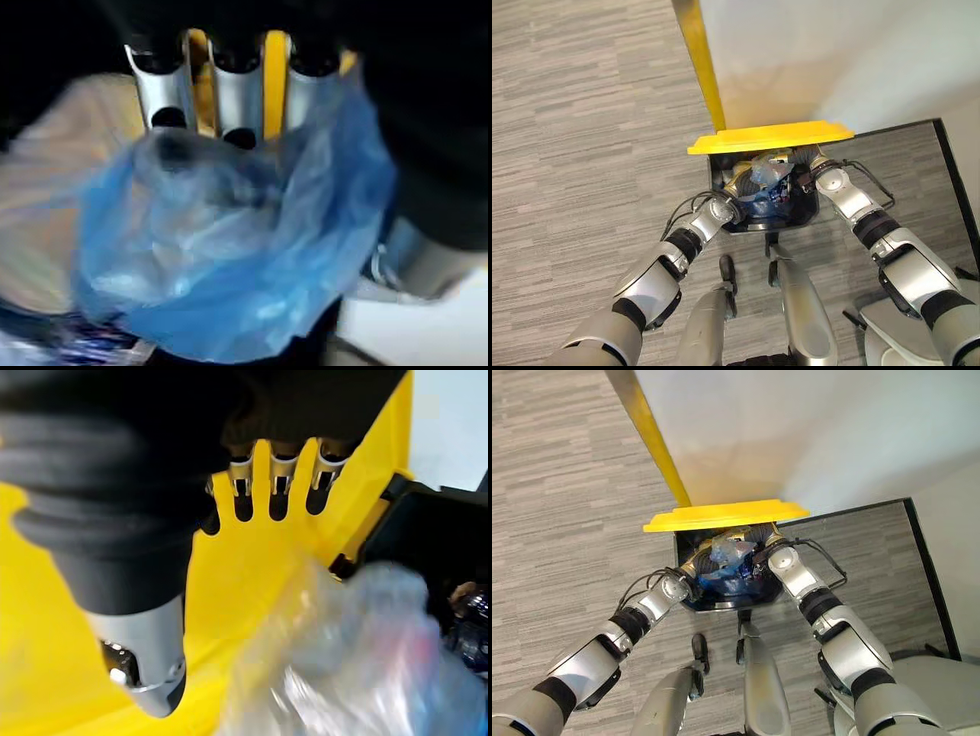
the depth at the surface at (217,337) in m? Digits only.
0.110
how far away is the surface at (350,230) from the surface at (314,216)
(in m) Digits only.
0.010
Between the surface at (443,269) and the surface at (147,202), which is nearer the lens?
surface at (443,269)
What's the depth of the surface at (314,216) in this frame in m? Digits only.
0.104
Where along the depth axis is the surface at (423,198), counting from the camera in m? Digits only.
0.071
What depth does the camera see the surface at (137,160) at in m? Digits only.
0.119
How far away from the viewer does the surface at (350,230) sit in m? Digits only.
0.100
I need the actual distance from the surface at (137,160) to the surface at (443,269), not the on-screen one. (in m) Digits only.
0.086
